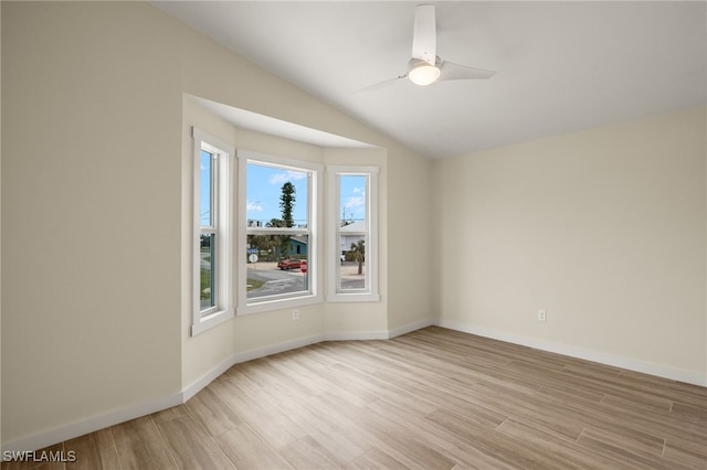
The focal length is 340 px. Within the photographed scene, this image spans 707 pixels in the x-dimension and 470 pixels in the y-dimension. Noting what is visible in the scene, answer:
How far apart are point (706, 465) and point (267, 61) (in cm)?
424

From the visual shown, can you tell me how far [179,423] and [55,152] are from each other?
198 cm

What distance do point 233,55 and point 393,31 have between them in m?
1.44

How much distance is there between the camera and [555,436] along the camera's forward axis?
7.42 feet

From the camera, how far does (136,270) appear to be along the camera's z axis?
8.05ft

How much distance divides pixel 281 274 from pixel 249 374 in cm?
119

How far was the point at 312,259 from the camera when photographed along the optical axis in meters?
4.26

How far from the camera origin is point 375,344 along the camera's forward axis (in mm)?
4148

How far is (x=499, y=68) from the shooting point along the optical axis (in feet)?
9.37

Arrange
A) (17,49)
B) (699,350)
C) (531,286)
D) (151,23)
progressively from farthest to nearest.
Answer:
1. (531,286)
2. (699,350)
3. (151,23)
4. (17,49)

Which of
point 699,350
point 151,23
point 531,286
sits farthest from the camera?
point 531,286

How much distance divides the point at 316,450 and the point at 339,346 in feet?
6.39

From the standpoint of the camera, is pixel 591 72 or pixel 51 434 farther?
pixel 591 72

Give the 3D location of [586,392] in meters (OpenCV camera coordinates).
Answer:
(1.99, 1.35, 2.92)

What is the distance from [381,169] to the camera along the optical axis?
14.4 ft

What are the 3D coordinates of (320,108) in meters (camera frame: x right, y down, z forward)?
(-0.35, -1.37, 3.68)

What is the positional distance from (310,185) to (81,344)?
8.94ft

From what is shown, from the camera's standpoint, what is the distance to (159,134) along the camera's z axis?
257 centimetres

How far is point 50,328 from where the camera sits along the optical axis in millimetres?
2141

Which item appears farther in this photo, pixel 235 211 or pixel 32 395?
pixel 235 211

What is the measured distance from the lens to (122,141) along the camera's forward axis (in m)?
2.39

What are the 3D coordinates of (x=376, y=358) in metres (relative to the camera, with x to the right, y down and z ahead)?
(0.25, 1.34, 3.71)

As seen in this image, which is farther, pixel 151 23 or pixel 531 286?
pixel 531 286
